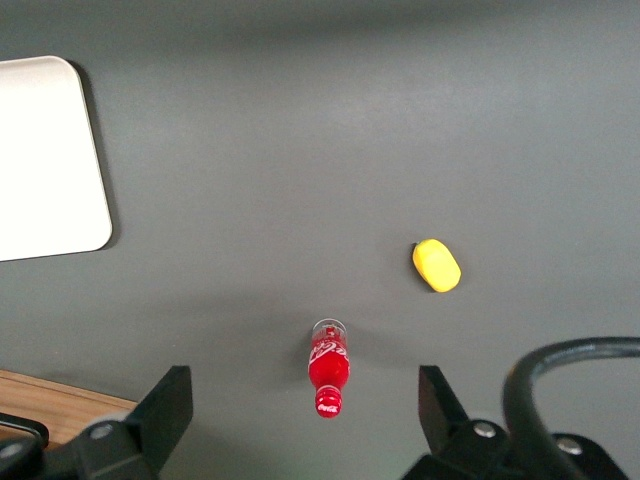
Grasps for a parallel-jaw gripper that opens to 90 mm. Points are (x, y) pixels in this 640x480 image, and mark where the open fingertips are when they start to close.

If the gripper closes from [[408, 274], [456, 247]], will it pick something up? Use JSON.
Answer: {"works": true}

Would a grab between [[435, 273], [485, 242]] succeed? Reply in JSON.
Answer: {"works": false, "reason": "finger_hits_object"}

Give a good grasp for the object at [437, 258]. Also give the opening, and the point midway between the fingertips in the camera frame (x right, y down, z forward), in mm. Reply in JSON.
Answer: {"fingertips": [[412, 276], [454, 250]], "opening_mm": 71, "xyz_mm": [160, 34, 565]}

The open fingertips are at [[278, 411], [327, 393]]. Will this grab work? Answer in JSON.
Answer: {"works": false, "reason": "finger_hits_object"}

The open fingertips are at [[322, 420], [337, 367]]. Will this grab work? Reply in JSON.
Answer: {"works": true}

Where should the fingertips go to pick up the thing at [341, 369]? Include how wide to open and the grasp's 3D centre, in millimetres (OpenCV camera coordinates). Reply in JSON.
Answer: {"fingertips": [[303, 400], [351, 381]], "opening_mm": 60, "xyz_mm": [3, 171, 437]}

